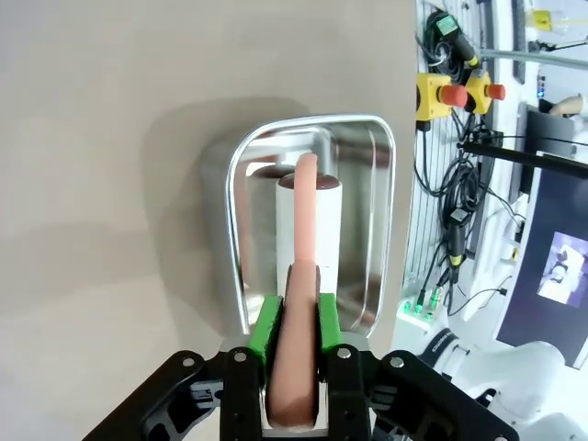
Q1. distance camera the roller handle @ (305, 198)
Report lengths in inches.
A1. about 6.8in

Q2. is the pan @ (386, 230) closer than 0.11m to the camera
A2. no

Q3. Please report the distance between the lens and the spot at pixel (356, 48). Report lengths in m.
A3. about 0.241m

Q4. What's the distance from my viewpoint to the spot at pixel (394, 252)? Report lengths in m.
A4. about 0.358m

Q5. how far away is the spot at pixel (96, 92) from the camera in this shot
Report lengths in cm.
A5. about 14.3cm

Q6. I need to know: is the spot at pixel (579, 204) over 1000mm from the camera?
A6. no

